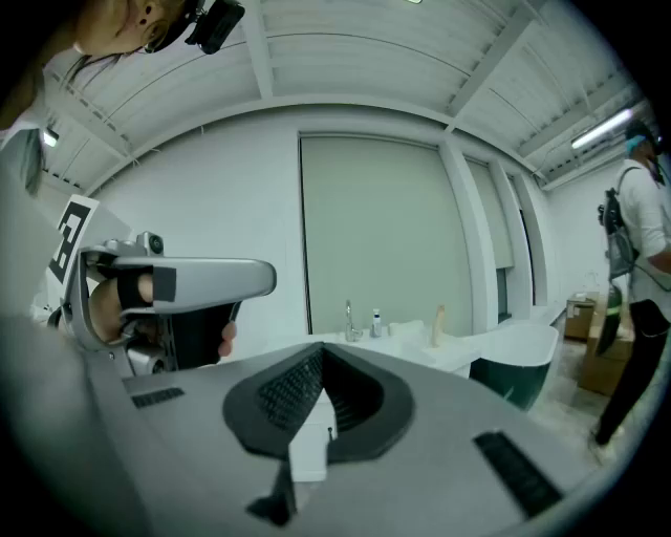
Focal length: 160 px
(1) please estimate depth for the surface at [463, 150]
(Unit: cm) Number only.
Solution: 123
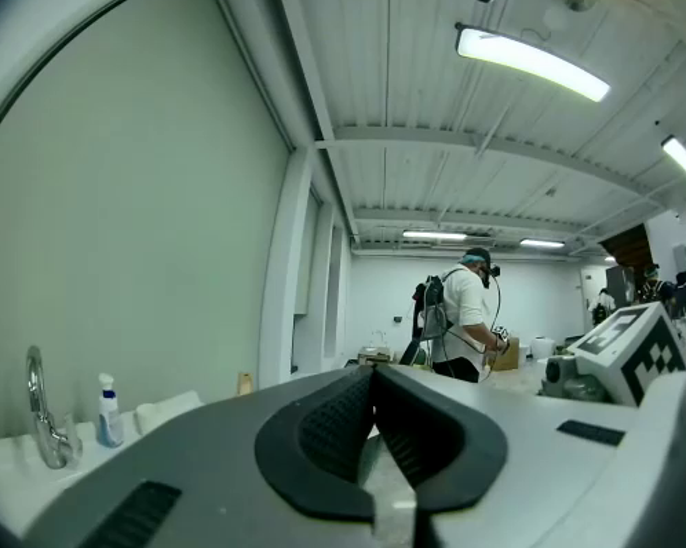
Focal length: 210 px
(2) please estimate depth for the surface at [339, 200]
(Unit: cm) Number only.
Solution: 267
